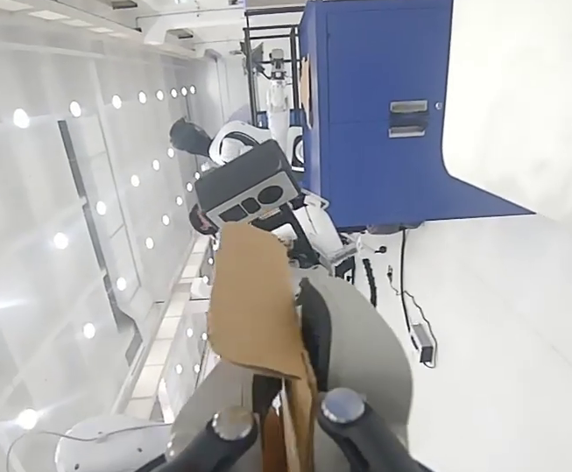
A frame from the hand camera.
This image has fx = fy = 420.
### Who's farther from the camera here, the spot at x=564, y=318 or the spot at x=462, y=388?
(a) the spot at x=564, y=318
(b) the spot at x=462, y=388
(b)

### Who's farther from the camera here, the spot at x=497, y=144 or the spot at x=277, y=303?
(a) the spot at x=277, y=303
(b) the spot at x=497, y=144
(b)

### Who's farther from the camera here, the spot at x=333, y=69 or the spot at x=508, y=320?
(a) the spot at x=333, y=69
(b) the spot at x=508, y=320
(b)

